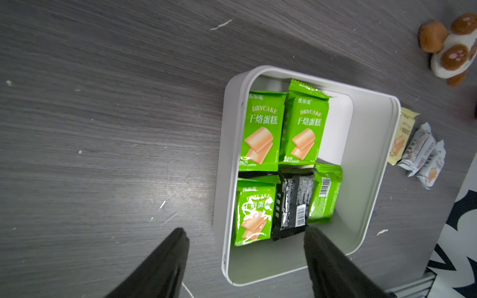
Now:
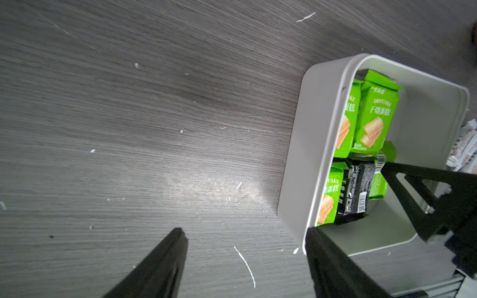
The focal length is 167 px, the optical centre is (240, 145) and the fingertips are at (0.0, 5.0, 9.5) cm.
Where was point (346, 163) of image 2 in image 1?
[279, 177]
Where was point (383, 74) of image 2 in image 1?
[309, 83]
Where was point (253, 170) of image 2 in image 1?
[178, 188]
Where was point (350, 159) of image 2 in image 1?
[281, 172]
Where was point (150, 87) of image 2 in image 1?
[31, 106]
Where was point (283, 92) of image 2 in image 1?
[203, 104]
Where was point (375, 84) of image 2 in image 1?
[300, 94]
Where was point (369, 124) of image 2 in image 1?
[298, 136]
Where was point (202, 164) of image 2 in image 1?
[112, 185]
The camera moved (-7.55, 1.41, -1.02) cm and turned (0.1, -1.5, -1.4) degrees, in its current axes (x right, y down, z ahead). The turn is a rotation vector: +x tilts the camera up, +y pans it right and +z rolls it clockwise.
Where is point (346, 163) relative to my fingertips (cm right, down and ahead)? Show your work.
Same point in image 1: (279, 177)
Lens distortion: small
With the camera's turn undone = (279, 177) rotated by (-0.1, 1.5, 1.4) degrees = (283, 179)
Parallax in x = 283 - 346 = -63 px
Pixels from centre = 283 - 240 = 43 px
Depth = (focal length * move right - pixels from centre * move ahead) / parallax = (167 * (-7.55) - 43 * (-1.02)) / (-63) = (-1260.85 - (-43.86)) / (-63) = -1216.99 / (-63) = 19.3 cm
Right of the camera = (x - centre x) * depth / focal length = (346 - 240) * 19.3 / 167 = 12.3 cm
Down from the camera = (y - centre y) * depth / focal length = (163 - 145) * 19.3 / 167 = 2.1 cm
From the fingertips = (right, down, depth) - fingertips = (12.3, 2.1, 19.3) - (0.0, 5.0, 9.5) = (12.3, -2.9, 9.8) cm
Would the fingertips close on that exact spot? no
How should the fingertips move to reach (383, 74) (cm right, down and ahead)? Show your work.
Same point in image 1: (309, 83)
Lens distortion: small
With the camera's turn undone = (309, 83) rotated by (-0.1, 1.5, 1.4) degrees = (316, 84)
Parallax in x = 316 - 383 = -67 px
Pixels from centre = 316 - 240 = 76 px
Depth = (focal length * move right - pixels from centre * move ahead) / parallax = (167 * (-7.55) - 76 * (-1.02)) / (-67) = (-1260.85 - (-77.52)) / (-67) = -1183.33 / (-67) = 17.7 cm
Right of the camera ≈ 15.2 cm
Down from the camera ≈ -7.0 cm
From the fingertips = (right, down, depth) - fingertips = (15.2, -7.0, 17.7) - (0.0, 5.0, 9.5) = (15.2, -12.0, 8.2) cm
Would the fingertips close on that exact spot? no
